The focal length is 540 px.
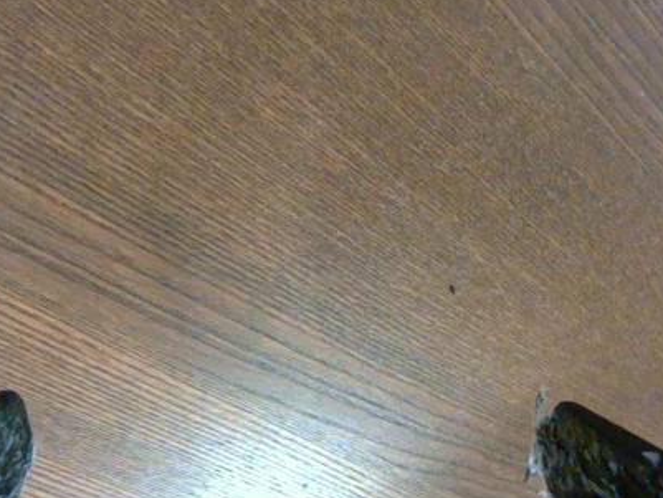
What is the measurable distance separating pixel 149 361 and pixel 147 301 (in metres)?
0.021

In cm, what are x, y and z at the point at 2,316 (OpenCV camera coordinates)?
(-10.2, 2.1, 16.0)

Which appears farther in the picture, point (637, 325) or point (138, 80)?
point (637, 325)

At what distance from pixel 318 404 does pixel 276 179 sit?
8.9cm

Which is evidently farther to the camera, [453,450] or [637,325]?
[637,325]

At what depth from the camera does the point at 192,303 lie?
0.598ft

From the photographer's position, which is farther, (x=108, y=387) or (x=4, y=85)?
(x=108, y=387)

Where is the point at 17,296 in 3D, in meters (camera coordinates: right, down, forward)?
(-0.098, 0.015, 0.161)

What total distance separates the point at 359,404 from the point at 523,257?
0.092 metres

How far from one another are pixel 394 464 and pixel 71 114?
0.601 ft

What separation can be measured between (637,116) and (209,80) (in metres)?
0.186

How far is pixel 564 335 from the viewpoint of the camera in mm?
251

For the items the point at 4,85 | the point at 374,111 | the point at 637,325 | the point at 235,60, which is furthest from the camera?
the point at 637,325

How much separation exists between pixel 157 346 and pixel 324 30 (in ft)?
0.398

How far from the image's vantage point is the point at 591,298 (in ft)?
0.828

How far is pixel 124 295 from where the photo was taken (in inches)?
6.81

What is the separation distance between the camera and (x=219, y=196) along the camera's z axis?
178mm

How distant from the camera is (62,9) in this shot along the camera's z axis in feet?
0.488

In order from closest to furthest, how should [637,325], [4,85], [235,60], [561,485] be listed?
[561,485] → [4,85] → [235,60] → [637,325]

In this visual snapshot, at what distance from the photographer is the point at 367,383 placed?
0.709 ft

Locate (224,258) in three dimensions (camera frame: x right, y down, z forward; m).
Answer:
(-0.037, 0.003, 0.183)

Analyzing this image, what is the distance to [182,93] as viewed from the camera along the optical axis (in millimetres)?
167

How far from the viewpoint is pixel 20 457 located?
3.53 inches
